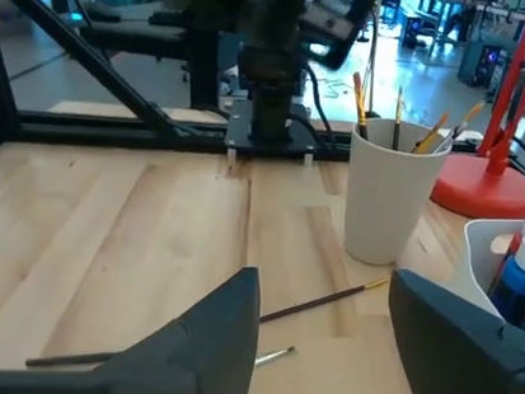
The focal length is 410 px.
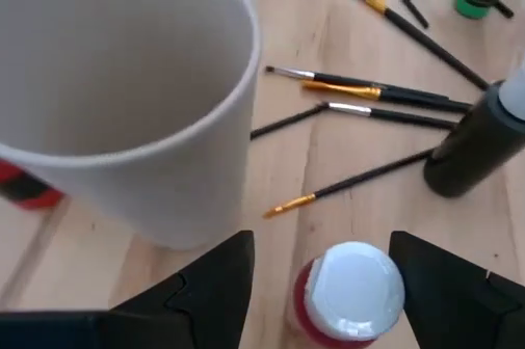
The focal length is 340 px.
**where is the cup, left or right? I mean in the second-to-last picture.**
right

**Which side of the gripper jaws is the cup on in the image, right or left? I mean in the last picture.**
left

